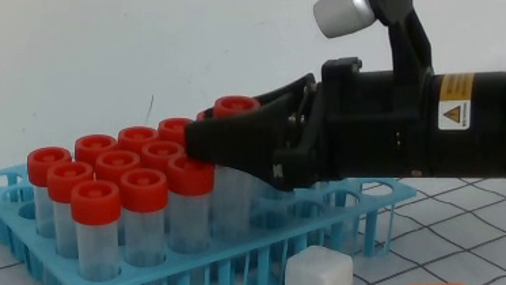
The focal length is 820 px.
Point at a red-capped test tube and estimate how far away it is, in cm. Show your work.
Position in the image: (42, 158)
Opposite edges: (35, 220), (52, 146)
Apparent size = √((52 - 35)² + (220 - 146)²) = 76 px
True size ≈ 5.4 cm
Distance = focal length × true size / apparent size = 820 × 5.4 / 76 = 58.3 cm
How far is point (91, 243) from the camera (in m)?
0.503
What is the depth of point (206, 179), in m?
0.517
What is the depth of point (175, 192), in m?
0.520
